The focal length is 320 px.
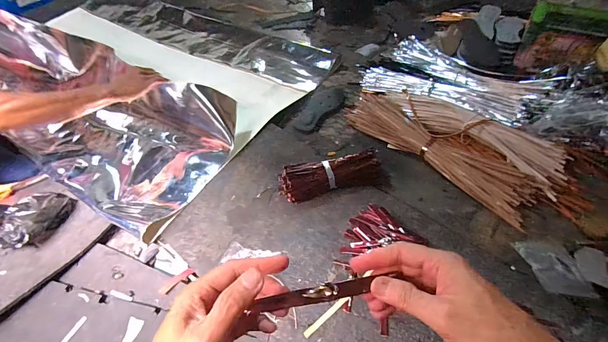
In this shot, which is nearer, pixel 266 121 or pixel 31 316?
pixel 31 316

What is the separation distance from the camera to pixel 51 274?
2.428ft

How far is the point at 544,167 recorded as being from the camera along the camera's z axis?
813mm

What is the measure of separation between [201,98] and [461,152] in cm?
70.8

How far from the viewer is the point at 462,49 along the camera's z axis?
4.021 feet

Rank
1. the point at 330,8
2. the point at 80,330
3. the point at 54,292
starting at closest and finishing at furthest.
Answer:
the point at 80,330
the point at 54,292
the point at 330,8

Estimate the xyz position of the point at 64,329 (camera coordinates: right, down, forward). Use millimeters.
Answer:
(-474, 314, 637)

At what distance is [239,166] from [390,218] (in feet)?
1.361

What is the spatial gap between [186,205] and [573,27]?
1.268 meters

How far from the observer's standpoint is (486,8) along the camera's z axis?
1.172m

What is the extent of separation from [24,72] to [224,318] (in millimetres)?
1577

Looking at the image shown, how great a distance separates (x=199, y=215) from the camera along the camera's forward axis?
797mm

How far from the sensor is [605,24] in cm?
94.4

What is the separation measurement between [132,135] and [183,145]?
0.579 ft

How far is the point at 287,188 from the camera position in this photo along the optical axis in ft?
2.588

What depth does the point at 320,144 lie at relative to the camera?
3.170ft

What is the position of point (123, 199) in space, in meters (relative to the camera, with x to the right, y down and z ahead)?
(-0.471, 0.074, 0.841)

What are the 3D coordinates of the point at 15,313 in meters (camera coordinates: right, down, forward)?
(-0.607, 0.300, 0.677)

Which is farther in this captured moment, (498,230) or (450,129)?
(450,129)

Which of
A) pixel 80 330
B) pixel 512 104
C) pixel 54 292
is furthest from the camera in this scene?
pixel 512 104

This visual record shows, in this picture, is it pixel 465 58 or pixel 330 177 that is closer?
pixel 330 177

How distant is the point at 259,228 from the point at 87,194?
49.7cm

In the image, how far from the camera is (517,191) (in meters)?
0.782
